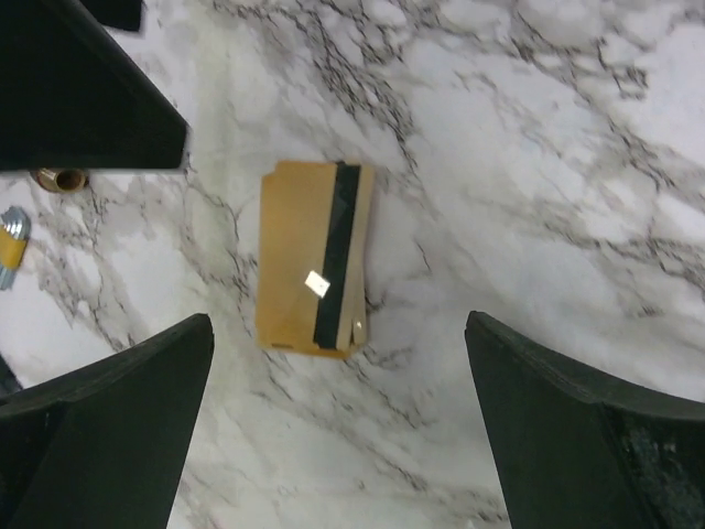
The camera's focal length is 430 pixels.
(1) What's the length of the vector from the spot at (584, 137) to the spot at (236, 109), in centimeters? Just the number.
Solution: 17
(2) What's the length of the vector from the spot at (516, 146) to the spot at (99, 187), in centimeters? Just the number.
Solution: 26
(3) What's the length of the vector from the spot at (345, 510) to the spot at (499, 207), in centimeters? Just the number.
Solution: 16
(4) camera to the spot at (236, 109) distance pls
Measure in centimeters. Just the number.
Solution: 24
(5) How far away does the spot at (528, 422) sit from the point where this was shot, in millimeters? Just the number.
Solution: 96
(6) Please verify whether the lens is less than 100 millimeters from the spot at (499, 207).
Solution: Nope.
